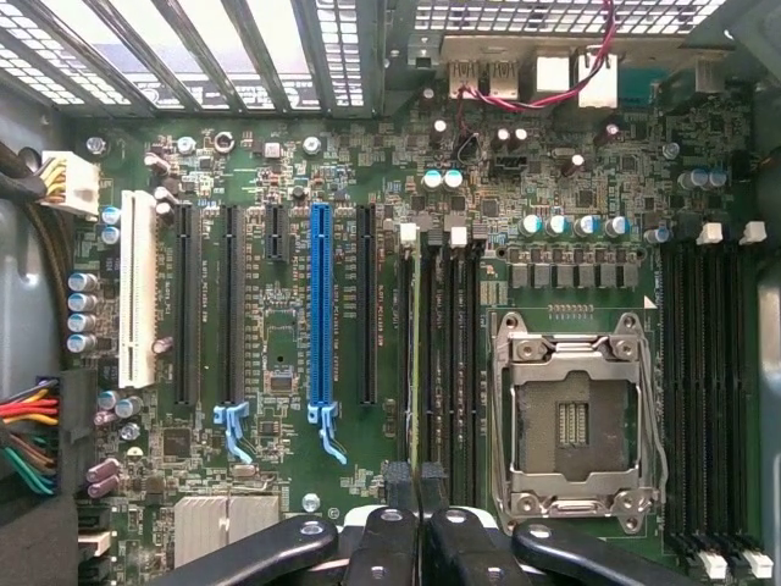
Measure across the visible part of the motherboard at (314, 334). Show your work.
Real size ~ 31.4 cm
Edge pixels: (68, 343), (749, 319)
Size in the image = sqrt((749 - 68)**2 + (343 - 319)**2) = 681 px
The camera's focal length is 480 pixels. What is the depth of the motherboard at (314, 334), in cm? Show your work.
Distance = focal length * real size / size in the image = 480 * 31.4 / 681 = 22.1 cm
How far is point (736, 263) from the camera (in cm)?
22.4
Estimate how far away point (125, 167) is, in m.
0.22
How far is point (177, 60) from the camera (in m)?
0.17
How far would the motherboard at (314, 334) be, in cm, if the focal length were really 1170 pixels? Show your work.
Distance = focal length * real size / size in the image = 1170 * 31.4 / 681 = 53.9 cm
